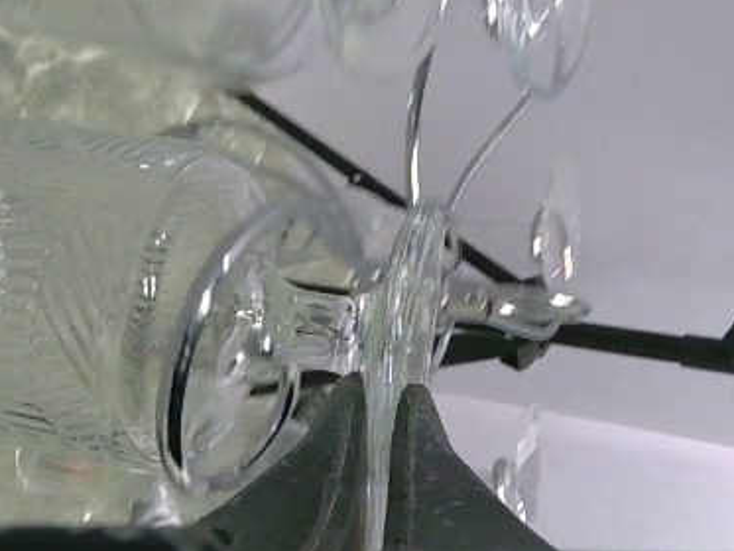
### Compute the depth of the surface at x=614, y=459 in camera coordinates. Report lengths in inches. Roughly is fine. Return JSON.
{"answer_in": 42}

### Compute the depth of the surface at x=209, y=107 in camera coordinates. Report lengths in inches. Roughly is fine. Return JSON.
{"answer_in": 25}

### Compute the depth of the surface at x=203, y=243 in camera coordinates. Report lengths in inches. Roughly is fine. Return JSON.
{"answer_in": 6}

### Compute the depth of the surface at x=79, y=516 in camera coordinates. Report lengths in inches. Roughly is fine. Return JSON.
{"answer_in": 22}

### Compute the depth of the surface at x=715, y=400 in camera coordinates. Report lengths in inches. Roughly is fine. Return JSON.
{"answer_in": 37}

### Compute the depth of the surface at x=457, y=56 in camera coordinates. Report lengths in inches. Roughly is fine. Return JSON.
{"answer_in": 24}

